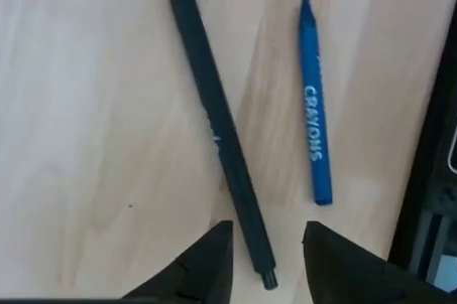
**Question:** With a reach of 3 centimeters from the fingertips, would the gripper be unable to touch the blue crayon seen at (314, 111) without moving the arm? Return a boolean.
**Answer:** true

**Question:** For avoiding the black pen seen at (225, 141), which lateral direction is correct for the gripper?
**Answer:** right

